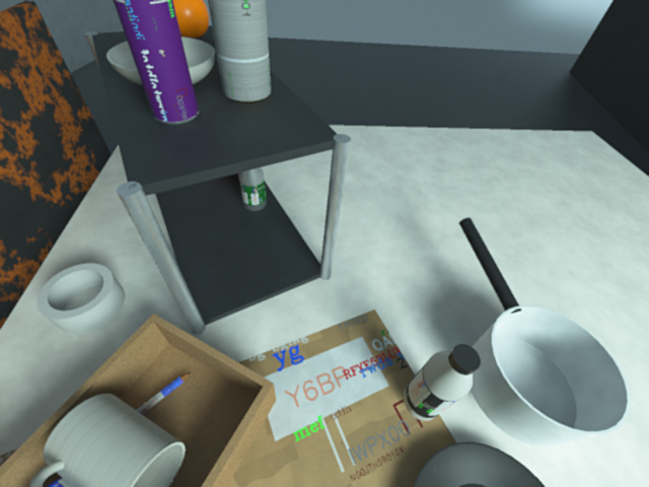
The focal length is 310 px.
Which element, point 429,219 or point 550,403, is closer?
point 550,403

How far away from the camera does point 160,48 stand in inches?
12.51

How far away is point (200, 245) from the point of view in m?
0.613

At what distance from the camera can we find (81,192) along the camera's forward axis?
863 millimetres

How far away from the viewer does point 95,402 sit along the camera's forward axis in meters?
0.354

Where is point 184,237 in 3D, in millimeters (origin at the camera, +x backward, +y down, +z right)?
(-622, -11, -279)

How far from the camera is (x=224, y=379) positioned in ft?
1.510

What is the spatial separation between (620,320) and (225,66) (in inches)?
31.01

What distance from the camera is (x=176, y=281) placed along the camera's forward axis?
40.0cm

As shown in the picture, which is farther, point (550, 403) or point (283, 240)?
point (283, 240)

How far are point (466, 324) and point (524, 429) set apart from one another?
0.176m

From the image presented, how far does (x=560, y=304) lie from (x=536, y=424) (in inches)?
11.70

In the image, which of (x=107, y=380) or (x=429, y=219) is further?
(x=429, y=219)

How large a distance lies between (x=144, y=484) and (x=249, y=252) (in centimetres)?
36.6

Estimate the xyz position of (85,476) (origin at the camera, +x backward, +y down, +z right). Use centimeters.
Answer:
(-30.6, 22.7, -23.3)

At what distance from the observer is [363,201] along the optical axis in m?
0.754

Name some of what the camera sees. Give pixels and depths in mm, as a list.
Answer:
- bottle (253, 189): 644 mm
- pot (543, 369): 504 mm

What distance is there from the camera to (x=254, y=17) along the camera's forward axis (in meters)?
0.359
